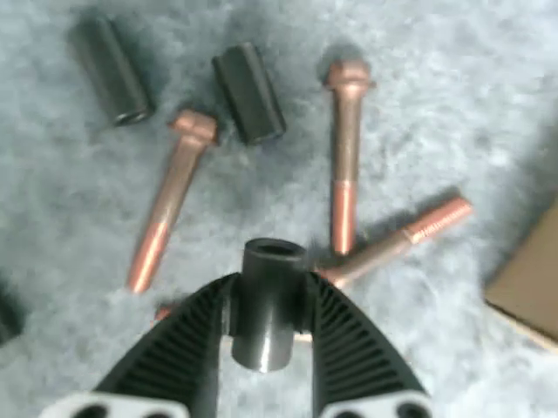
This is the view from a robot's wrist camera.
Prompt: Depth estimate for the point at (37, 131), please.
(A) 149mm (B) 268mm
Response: A

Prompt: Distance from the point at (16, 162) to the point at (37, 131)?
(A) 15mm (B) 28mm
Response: A

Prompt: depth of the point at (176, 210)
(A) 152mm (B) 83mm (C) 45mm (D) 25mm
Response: A

